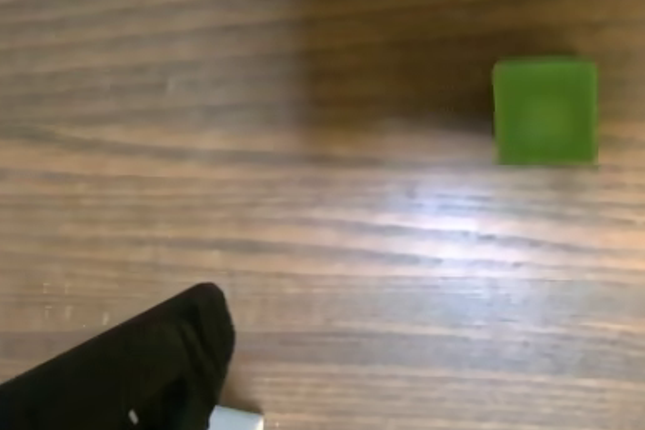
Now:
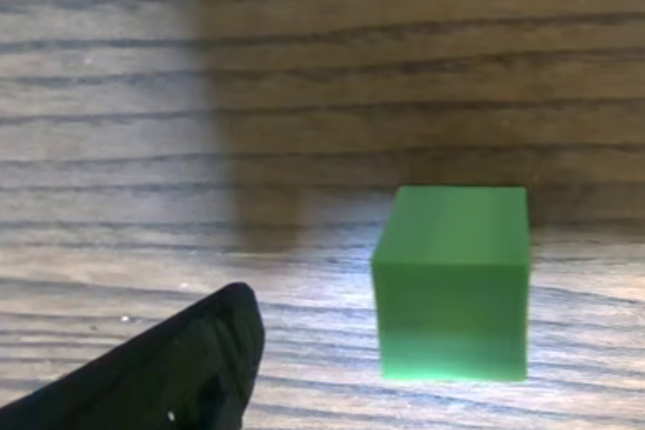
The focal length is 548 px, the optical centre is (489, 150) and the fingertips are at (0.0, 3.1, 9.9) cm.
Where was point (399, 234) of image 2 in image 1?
[505, 66]
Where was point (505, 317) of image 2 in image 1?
[578, 111]
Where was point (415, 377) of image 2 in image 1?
[520, 161]
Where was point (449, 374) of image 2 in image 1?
[544, 157]
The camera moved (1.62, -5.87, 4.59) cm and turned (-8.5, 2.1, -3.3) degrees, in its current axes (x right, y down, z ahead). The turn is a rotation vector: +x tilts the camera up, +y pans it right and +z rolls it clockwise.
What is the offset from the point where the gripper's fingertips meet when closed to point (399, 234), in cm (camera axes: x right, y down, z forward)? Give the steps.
Match in image 1: (505, 66)
Lens distortion: small
With the camera's turn undone = (505, 66) rotated by (8.5, -2.1, 3.3) degrees = (492, -19)
Shift in y = -19 - 234 = -253 px
Pixels from centre = -19 - 150 = -169 px
Depth = (focal length * move down - pixels from centre * move ahead) / shift = (548 * (-5.87) - (-169) * 4.59) / (-253) = (-3216.76 - (-775.71)) / (-253) = -2441.05 / (-253) = 9.6 cm
Right of the camera = (x - centre x) * depth / focal length = (399 - 489) * 9.6 / 548 = -1.6 cm
Down from the camera = (y - centre y) * depth / focal length = (234 - 150) * 9.6 / 548 = 1.5 cm
From the fingertips = (right, down, depth) - fingertips = (-1.6, 1.5, 9.6) - (0.0, 3.1, 9.9) = (-1.6, -1.6, -0.3) cm
Between the fingers? maybe
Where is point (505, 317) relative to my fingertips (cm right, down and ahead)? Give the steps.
Match in image 1: (578, 111)
Lens distortion: small
With the camera's turn undone = (578, 111) rotated by (8.5, -2.1, 3.3) degrees = (564, 33)
Shift in y = 33 - 317 = -284 px
Pixels from centre = 33 - 150 = -117 px
Depth = (focal length * move down - pixels from centre * move ahead) / shift = (548 * (-5.87) - (-117) * 4.59) / (-284) = (-3216.76 - (-537.03)) / (-284) = -2679.73 / (-284) = 9.4 cm
Right of the camera = (x - centre x) * depth / focal length = (505 - 489) * 9.4 / 548 = 0.3 cm
Down from the camera = (y - centre y) * depth / focal length = (317 - 150) * 9.4 / 548 = 2.9 cm
From the fingertips = (right, down, depth) - fingertips = (0.3, 2.9, 9.4) - (0.0, 3.1, 9.9) = (0.3, -0.2, -0.5) cm
Between the fingers? yes
